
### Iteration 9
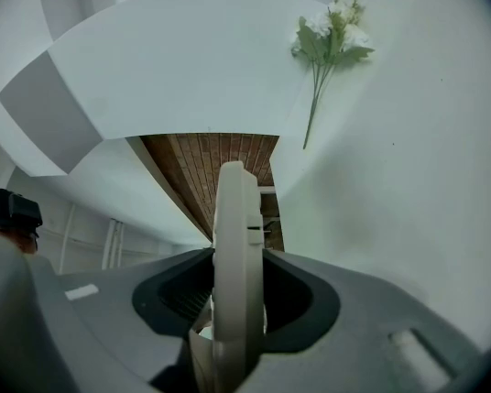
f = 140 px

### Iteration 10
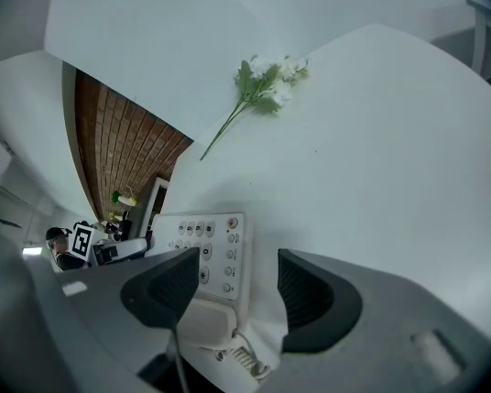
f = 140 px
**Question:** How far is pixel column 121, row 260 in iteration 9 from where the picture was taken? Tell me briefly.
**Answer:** 209.0 centimeters, roughly.

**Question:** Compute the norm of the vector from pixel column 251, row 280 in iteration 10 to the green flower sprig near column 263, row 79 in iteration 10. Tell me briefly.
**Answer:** ~31.9 centimeters

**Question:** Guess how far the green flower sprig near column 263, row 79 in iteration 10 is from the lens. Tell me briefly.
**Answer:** About 19.5 centimeters from the camera.

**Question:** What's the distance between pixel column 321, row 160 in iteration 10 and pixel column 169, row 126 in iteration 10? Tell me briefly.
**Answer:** Approximately 79.2 centimeters.

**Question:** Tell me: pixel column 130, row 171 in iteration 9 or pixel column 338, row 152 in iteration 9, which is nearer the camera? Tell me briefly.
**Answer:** Pixel column 338, row 152 in iteration 9 is in front.

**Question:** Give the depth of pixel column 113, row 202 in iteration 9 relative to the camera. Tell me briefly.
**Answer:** That's 109.2 centimeters.

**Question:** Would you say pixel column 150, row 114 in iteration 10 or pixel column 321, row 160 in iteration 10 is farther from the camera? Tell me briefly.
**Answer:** The more distant is pixel column 150, row 114 in iteration 10.

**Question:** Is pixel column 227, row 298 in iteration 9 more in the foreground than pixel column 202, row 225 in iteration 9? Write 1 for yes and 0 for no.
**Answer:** 1

